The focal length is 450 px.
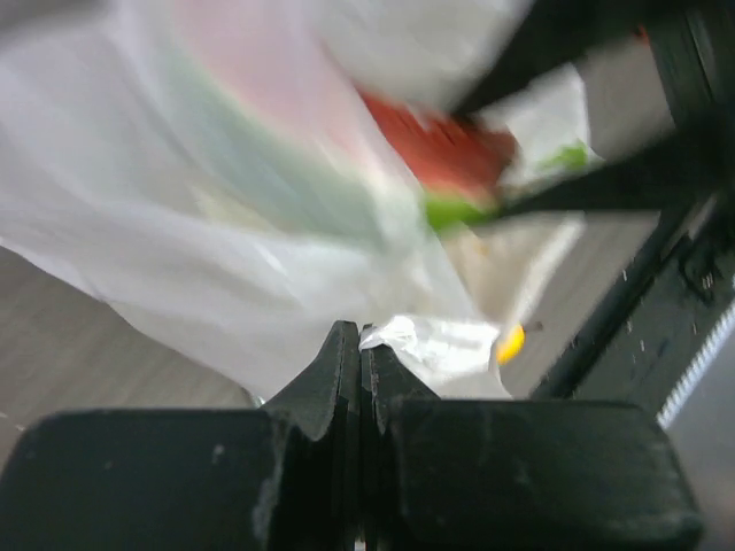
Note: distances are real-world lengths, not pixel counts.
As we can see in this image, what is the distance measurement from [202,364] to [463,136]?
0.26m

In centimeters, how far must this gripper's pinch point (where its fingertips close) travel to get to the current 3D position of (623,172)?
9.2

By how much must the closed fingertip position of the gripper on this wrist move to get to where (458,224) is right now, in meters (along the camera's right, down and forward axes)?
(0.037, -0.038, 0.018)

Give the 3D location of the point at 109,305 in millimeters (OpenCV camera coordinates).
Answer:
(-187, 20, 324)

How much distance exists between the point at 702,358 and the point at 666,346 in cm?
5.8

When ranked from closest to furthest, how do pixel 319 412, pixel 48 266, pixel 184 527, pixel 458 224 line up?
pixel 184 527
pixel 319 412
pixel 458 224
pixel 48 266

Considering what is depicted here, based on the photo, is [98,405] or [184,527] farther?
[98,405]

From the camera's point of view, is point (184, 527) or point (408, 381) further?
point (408, 381)

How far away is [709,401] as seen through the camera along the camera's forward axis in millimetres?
516

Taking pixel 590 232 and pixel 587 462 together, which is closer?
pixel 587 462

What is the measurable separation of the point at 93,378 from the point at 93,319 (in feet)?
0.14

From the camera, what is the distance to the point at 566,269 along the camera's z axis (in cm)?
44.9

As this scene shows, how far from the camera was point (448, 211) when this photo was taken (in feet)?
0.55

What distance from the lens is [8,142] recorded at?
27.8 cm

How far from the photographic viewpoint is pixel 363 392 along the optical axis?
3.53 inches

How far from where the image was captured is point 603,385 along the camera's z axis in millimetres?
468

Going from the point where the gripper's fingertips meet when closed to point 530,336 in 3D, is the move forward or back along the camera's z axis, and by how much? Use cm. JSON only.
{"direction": "forward", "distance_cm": 28.9}

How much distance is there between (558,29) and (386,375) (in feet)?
0.38

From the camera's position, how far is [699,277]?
0.50 m

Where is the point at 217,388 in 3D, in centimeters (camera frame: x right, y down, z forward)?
(-11.7, 8.6, 35.0)

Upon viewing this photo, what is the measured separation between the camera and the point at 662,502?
3.0 centimetres

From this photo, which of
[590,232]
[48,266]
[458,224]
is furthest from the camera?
[590,232]

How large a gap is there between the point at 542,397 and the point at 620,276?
0.16 meters

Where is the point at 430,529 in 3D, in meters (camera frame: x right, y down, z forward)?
(0.004, 0.016, 0.029)

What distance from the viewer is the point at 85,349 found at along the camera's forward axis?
320mm

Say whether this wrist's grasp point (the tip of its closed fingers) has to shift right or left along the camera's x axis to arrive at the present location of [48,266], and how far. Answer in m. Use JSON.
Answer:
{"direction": "left", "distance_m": 0.219}

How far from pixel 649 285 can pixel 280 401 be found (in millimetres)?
518
